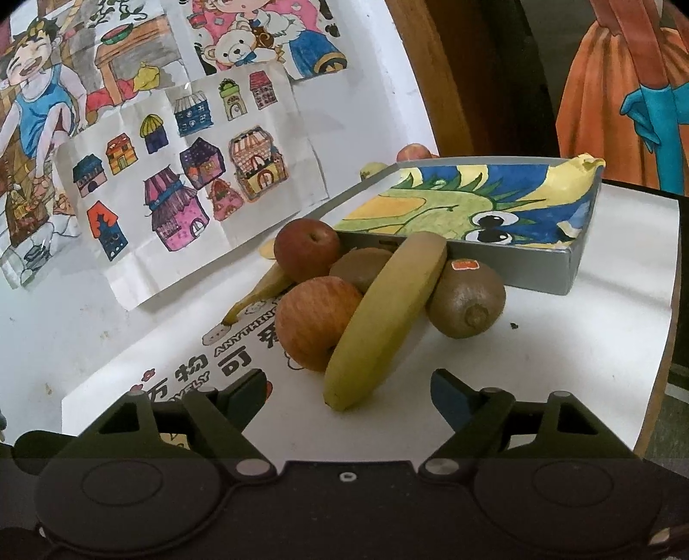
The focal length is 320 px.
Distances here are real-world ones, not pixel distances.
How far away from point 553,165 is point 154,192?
53.6cm

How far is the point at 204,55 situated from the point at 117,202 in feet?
0.807

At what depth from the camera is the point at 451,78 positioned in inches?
17.18

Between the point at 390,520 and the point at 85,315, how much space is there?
482 millimetres

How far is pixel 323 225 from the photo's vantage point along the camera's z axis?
0.325 meters

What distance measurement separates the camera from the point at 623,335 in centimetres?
15.0

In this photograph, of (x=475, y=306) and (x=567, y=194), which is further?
(x=567, y=194)

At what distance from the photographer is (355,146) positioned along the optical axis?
0.532 metres

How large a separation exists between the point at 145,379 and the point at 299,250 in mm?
231

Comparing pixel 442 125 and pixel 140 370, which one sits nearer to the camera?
pixel 140 370

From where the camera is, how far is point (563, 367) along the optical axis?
0.158 meters

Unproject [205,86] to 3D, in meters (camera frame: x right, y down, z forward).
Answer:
(-0.203, -0.300, 0.352)

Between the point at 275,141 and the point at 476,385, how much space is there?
1.431ft

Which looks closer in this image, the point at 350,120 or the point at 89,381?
the point at 89,381

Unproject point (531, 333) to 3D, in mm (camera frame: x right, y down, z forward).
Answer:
(122, 24, 189)

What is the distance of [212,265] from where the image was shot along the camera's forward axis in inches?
17.30

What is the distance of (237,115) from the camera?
0.397m

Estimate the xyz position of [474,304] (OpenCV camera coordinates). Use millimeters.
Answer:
(77, 4, 188)

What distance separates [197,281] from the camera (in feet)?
1.422

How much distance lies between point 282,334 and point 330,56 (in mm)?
503

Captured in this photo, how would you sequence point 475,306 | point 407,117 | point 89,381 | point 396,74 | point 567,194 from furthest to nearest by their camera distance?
point 407,117 → point 396,74 → point 89,381 → point 567,194 → point 475,306

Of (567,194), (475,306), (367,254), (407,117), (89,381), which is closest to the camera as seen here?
(475,306)

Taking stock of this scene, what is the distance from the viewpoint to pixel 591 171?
283 millimetres
